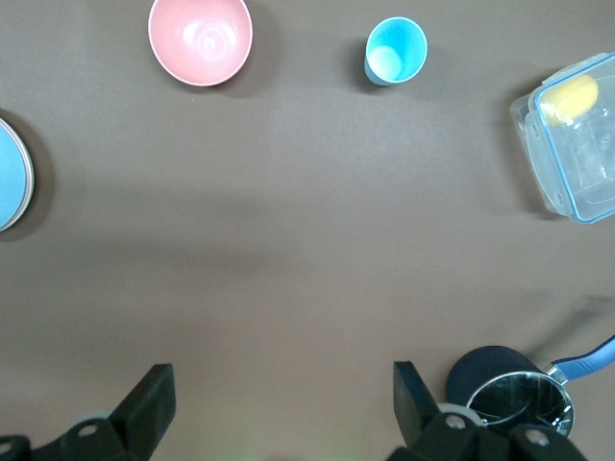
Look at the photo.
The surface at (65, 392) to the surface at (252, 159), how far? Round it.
Approximately 20 inches.
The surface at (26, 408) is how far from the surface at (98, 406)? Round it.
They're about 5 inches apart.
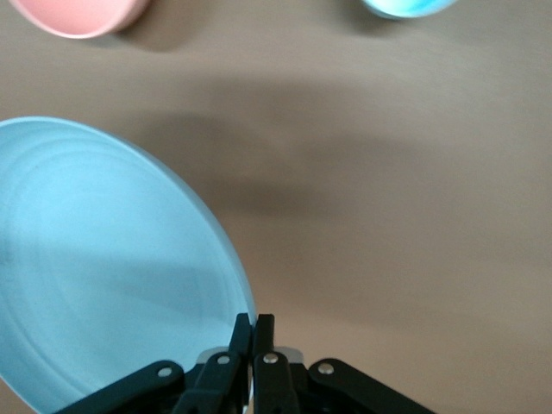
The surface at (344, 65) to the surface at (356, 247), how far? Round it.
Approximately 7 inches.
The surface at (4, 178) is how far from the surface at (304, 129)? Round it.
They're about 9 inches apart.
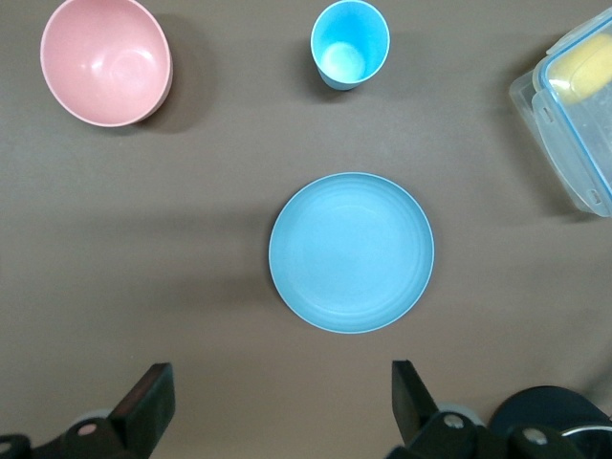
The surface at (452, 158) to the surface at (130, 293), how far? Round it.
Approximately 17 inches.
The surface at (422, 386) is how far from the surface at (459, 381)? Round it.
They're about 17 inches apart.
